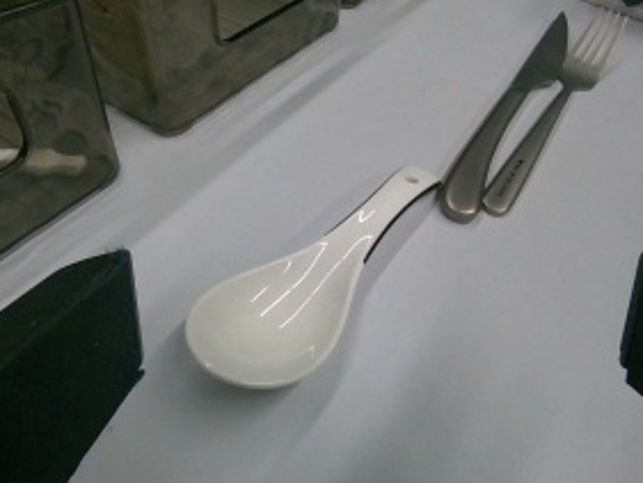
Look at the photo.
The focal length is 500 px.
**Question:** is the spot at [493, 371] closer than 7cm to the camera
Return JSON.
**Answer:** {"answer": false}

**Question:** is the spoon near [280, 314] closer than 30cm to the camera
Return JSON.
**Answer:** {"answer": true}

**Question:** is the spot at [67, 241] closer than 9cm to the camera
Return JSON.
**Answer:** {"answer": false}

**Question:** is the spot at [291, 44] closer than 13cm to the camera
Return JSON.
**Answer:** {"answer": false}

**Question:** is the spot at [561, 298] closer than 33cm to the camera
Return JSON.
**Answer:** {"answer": true}

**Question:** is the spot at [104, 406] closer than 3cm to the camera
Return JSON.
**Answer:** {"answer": false}

